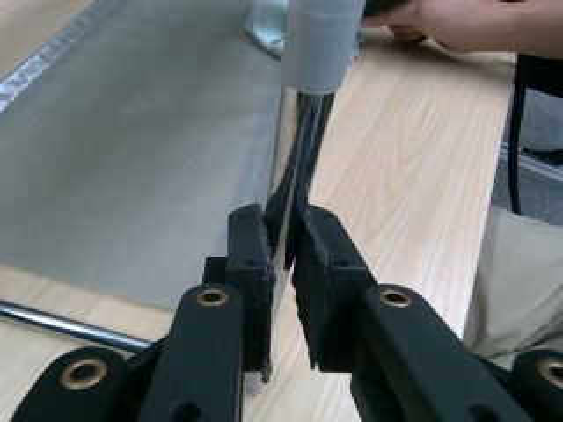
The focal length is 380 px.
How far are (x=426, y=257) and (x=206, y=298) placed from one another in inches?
8.74

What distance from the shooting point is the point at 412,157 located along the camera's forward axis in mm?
325

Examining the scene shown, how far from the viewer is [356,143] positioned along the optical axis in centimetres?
32.7

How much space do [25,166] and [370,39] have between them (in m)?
0.378

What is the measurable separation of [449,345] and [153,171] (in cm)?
25.4

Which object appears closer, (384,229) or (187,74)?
(384,229)

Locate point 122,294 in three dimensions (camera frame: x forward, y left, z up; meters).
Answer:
(0.216, 0.093, -0.049)

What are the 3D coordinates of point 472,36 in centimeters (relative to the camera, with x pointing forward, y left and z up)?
(37.7, -17.9, 16.6)

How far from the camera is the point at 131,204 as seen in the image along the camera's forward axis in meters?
0.256

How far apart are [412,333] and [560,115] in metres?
1.869

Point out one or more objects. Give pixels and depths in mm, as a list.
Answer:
- shiny upright post [299, 150]: 78 mm

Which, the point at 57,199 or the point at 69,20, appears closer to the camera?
the point at 57,199

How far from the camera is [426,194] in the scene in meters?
0.300

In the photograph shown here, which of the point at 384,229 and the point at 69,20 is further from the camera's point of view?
the point at 69,20

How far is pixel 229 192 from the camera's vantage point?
0.275m

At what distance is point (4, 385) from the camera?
177 millimetres

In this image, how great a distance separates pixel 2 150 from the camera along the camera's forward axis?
271 millimetres

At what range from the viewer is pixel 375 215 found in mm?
280
